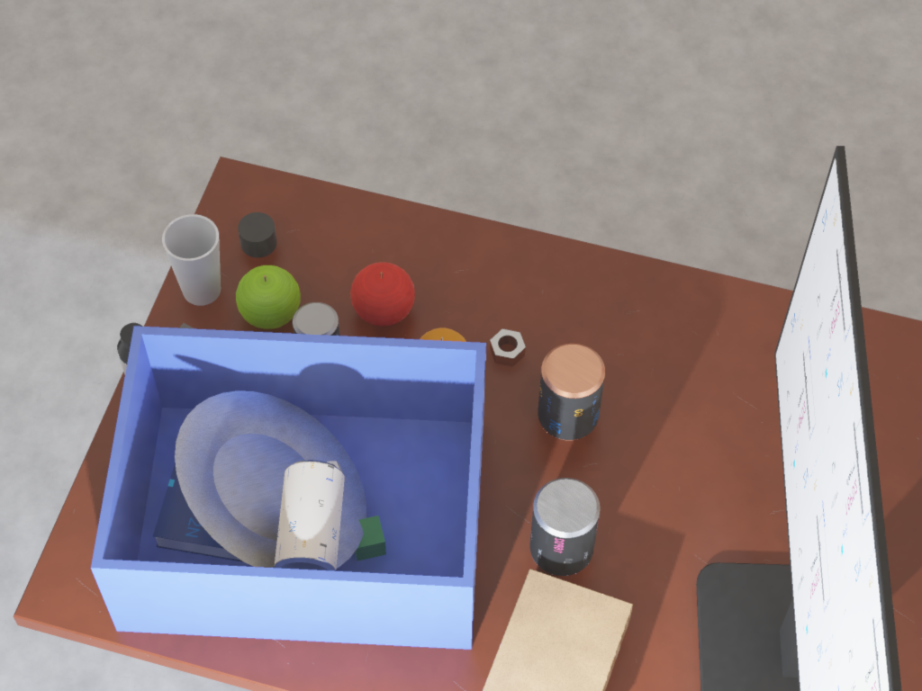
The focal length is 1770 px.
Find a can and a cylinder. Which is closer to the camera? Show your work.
Can: at (310, 516), depth ≈ 189.6 cm
Cylinder: at (257, 235), depth ≈ 224.1 cm
Comparison: 189.6 < 224.1
Closer: can
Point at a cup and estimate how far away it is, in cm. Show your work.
Location: (194, 257)
Endpoints: (170, 261), (219, 258)
Span in the image = √((219 − 170)² + (261 − 258)²) = 49 px
Actual span ≈ 6.0 cm
Depth = focal length × actual span / span in the image = 1770 × 6.0 / 49 = 216.7 cm
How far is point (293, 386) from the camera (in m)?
2.086
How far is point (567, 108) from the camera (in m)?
3.220
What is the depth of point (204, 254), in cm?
212.9
